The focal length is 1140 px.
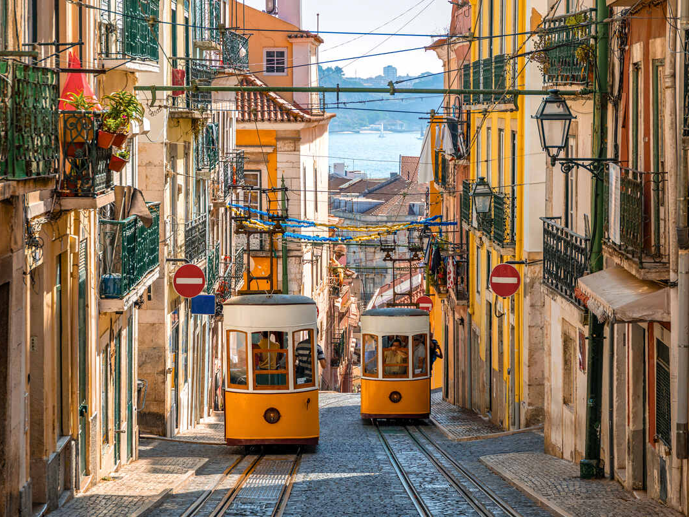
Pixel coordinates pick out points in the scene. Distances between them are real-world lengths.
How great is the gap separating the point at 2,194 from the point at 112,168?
18.2 ft

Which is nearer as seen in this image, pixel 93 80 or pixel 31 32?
pixel 31 32

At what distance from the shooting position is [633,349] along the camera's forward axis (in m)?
13.2

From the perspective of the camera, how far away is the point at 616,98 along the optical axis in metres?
13.8

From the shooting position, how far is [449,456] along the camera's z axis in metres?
18.5

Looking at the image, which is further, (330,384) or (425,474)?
(330,384)

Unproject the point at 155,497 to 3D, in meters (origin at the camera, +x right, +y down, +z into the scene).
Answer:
(-2.14, 2.70, 12.91)

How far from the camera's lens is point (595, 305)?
1202cm

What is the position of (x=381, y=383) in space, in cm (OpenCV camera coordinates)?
(76, 258, 2367)

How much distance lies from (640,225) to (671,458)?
2.26m

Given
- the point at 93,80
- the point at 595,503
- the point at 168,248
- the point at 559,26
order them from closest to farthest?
the point at 595,503, the point at 93,80, the point at 559,26, the point at 168,248

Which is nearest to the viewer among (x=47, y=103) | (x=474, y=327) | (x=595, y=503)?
(x=47, y=103)

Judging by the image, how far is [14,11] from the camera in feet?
33.8

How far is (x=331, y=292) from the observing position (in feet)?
173

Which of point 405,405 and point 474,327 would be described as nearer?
point 405,405

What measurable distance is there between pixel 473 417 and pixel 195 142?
362 inches

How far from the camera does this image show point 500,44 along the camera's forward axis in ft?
84.9

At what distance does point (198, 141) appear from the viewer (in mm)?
27107

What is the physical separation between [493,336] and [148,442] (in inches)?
339

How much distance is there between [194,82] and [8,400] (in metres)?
14.3

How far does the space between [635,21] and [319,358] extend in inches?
318

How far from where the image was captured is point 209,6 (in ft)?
93.0

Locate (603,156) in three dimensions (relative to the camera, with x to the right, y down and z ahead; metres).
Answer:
(3.04, -1.20, 13.51)
